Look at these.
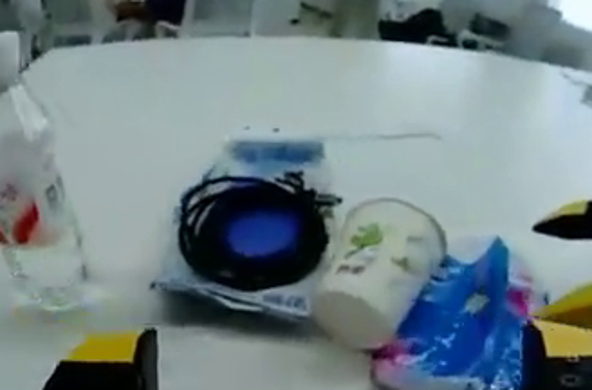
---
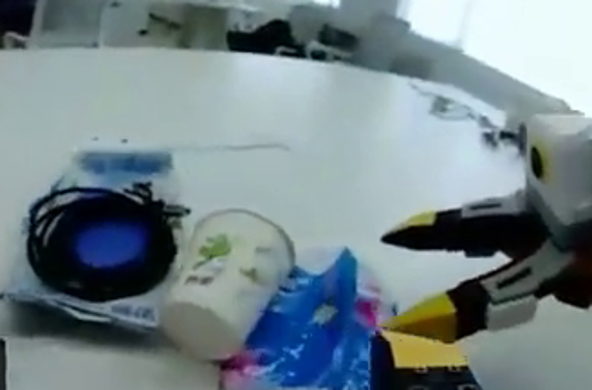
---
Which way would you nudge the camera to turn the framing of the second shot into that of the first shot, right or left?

left

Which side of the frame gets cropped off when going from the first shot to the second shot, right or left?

left

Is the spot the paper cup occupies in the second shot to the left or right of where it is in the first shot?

left

